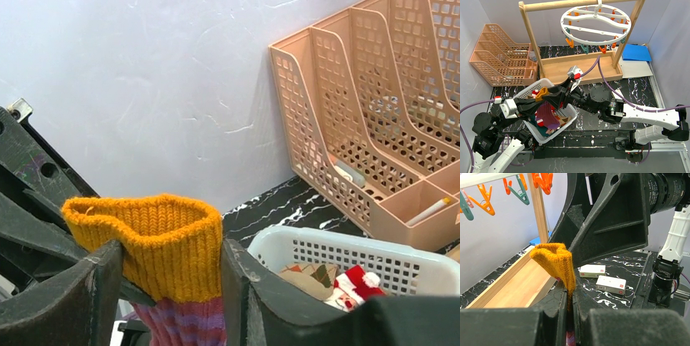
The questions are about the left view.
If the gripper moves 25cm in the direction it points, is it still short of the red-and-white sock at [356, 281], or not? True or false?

False

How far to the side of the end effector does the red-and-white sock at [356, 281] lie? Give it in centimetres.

23.3cm to the right

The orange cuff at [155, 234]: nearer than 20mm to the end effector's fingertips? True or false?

True

